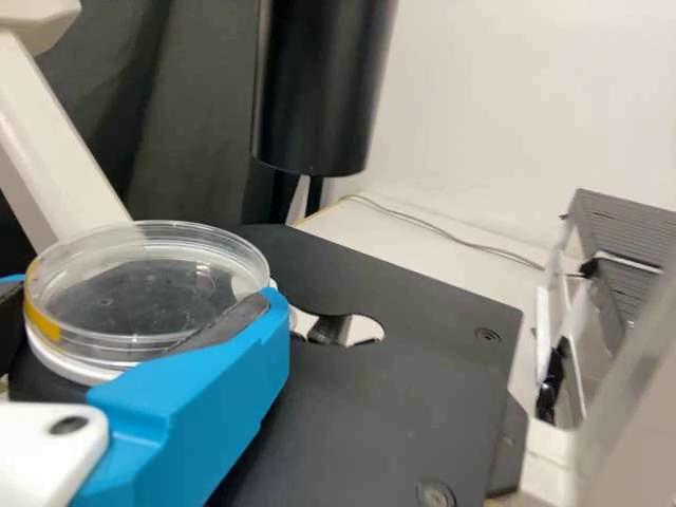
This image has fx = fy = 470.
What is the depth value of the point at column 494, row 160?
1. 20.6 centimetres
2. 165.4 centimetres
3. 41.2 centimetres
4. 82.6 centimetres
4. 82.6 centimetres

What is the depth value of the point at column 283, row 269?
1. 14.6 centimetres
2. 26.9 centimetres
2. 26.9 centimetres

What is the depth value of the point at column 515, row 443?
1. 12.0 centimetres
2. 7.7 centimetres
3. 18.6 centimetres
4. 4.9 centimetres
3. 18.6 centimetres

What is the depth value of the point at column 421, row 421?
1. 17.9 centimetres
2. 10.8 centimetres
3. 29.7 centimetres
1. 17.9 centimetres

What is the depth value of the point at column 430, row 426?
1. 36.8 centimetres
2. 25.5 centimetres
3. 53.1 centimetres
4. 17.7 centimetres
4. 17.7 centimetres

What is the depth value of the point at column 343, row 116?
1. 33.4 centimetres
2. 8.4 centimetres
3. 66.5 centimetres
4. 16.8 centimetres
4. 16.8 centimetres

